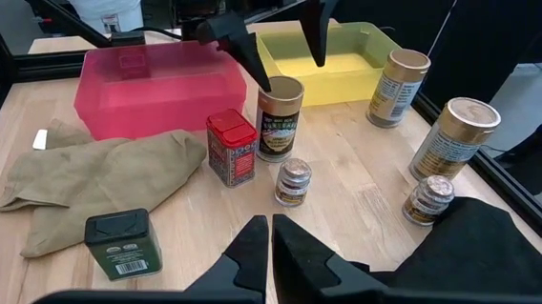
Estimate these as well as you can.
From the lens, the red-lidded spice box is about 38.1 centimetres away.
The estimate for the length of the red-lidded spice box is 10.1 centimetres.
